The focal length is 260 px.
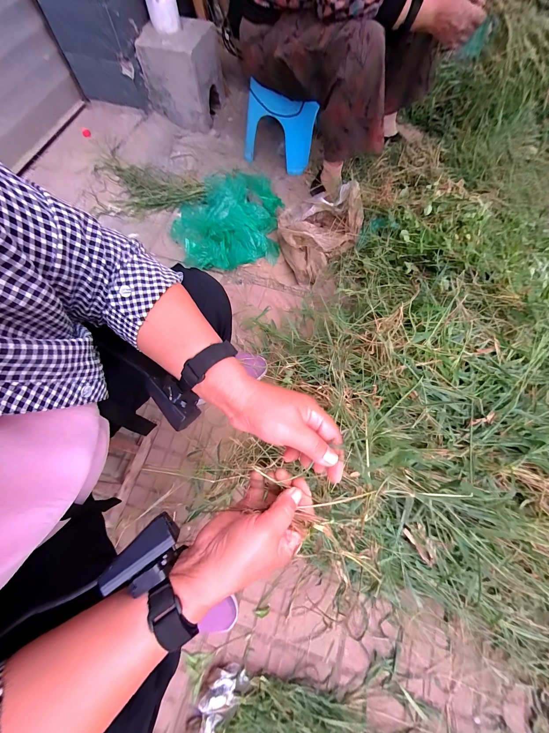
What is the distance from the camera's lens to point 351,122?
789 mm

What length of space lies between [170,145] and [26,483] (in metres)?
1.502

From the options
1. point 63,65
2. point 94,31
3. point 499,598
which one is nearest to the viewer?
point 499,598

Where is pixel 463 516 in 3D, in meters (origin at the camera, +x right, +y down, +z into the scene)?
(0.406, 0.322, 0.567)

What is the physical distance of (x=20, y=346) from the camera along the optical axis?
0.200 meters

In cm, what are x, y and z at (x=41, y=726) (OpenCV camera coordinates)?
(-16.8, 25.9, 19.0)

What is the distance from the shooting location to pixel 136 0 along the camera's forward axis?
921 millimetres

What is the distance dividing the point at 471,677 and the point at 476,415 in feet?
1.950

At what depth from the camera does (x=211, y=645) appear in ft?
2.028

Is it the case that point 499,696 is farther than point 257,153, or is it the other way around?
point 257,153

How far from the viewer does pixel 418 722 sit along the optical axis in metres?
0.572

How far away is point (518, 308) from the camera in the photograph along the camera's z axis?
66.1 cm

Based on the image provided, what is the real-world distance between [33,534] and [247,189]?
3.491 feet

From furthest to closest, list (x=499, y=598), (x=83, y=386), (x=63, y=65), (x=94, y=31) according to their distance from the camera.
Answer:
(x=63, y=65) → (x=94, y=31) → (x=499, y=598) → (x=83, y=386)

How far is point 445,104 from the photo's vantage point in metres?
1.257

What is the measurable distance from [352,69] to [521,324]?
0.761 metres

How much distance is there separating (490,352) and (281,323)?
0.559m

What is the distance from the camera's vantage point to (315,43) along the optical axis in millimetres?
658

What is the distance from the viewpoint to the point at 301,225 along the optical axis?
879 millimetres

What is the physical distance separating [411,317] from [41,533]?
742 mm

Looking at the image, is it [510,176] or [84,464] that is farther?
[510,176]

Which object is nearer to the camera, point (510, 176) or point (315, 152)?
point (510, 176)

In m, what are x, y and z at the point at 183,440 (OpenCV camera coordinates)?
(-0.252, 0.207, 0.733)
